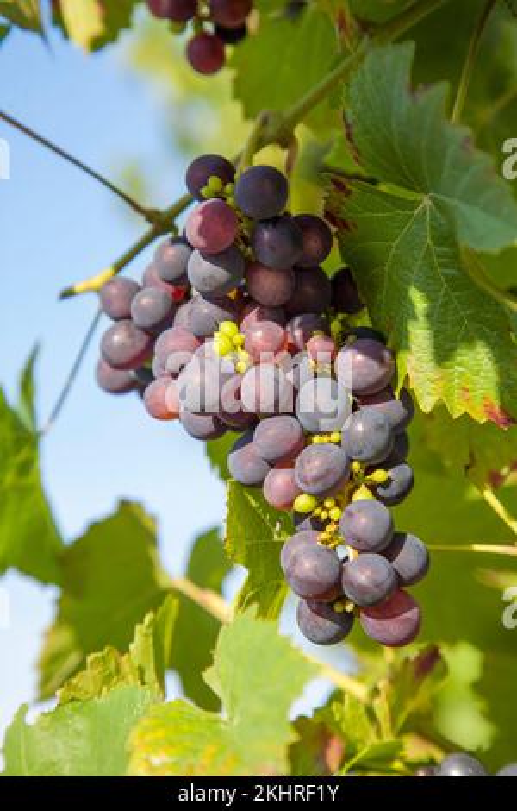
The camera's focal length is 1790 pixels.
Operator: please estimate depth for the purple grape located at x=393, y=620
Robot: It's 20.9 inches away.
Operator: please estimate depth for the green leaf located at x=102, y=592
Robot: It's 30.2 inches away.
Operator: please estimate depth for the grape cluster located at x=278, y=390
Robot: It's 20.8 inches away.
